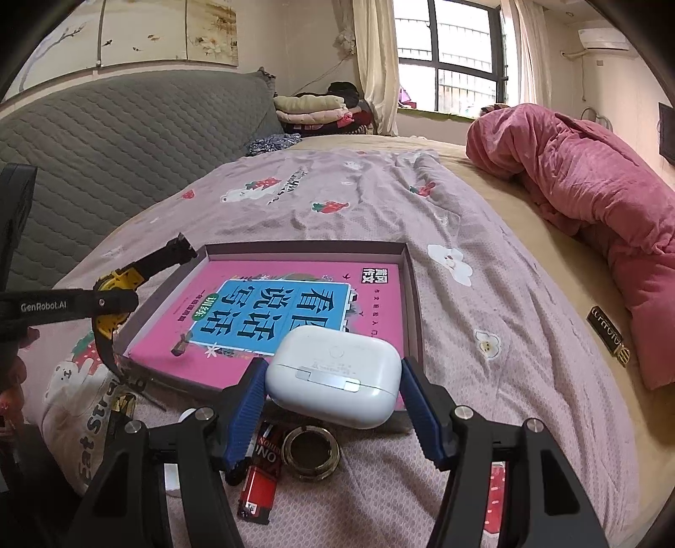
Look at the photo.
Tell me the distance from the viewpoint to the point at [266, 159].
881 mm
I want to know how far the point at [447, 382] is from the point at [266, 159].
982 mm
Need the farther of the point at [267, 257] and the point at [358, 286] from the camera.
the point at [267, 257]
